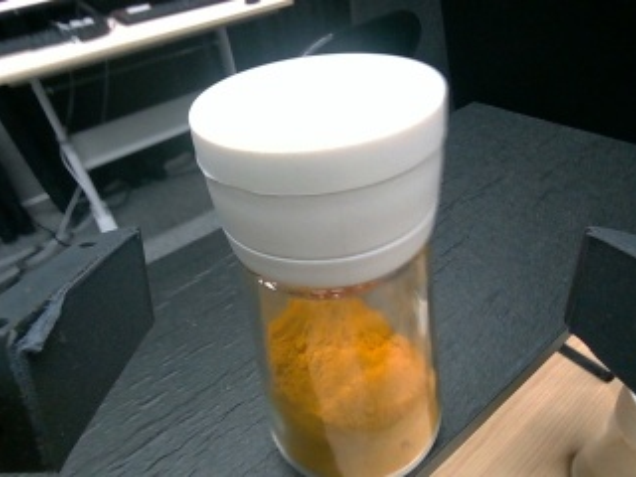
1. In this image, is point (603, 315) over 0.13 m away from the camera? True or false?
False.
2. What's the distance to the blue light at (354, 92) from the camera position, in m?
Can't see any blue light.
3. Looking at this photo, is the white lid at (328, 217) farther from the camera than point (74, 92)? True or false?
False.
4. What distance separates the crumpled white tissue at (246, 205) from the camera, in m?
No crumpled white tissue in this image.
